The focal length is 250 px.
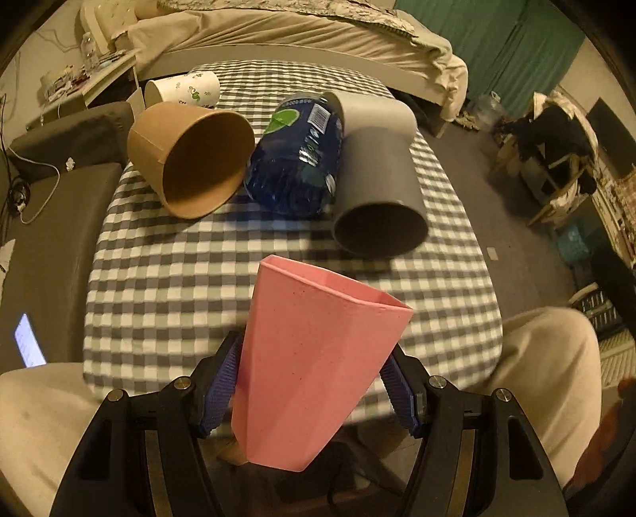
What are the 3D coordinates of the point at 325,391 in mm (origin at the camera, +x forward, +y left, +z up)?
(84, -6, -45)

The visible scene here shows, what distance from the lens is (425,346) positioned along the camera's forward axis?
0.573ft

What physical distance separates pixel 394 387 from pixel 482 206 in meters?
1.460

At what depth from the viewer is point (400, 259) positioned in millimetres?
204

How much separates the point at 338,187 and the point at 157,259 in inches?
5.81

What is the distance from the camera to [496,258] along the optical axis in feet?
3.147

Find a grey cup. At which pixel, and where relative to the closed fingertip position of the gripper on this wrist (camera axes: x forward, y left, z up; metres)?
(378, 199), offset (0.009, -0.042, 0.079)

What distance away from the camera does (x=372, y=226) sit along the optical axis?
201 millimetres

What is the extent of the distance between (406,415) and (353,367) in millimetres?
27

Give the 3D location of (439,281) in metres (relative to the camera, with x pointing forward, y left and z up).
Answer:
(0.203, -0.120, -0.009)

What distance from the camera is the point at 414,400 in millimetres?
67

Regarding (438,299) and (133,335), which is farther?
(438,299)

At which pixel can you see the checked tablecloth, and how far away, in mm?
(167, 286), 157 mm

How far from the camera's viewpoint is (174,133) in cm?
11.7

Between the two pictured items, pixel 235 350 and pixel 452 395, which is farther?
pixel 235 350

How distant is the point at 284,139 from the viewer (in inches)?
6.01

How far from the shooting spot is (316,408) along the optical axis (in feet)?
0.283

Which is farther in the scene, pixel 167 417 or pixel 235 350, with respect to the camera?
pixel 235 350

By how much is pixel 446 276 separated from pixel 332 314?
177 millimetres
